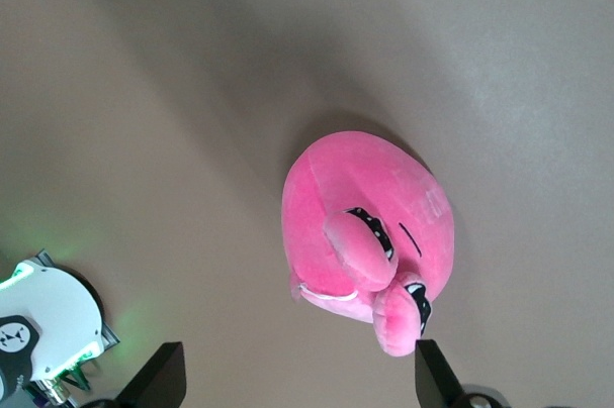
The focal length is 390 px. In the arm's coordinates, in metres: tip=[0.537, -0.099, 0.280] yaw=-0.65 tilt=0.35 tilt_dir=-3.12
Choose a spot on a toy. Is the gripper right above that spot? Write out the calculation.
Toy: pixel (364, 235)
Where the gripper would land: (346, 256)
Offset right in the picture ≈ 0.009 m
Offset up in the picture ≈ 0.009 m
Picture right, in the arm's axes = (cos(yaw), sin(yaw)) = (cos(-0.65), sin(-0.65)) = (0.796, -0.605)
Picture up, in the arm's axes = (-sin(yaw), cos(yaw)) = (0.605, 0.796)
Move = offset right · picture right + offset up · picture up = 0.009 · (0.796, -0.605) + 0.009 · (0.605, 0.796) = (0.013, 0.002) m
Target = tip + move = (0.537, -0.099) + (0.013, 0.002) = (0.550, -0.097) m
Distance to move = √(0.013² + 0.002²) = 0.013 m
Lined up (within 0.02 m)? 0.013 < 0.02, so yes
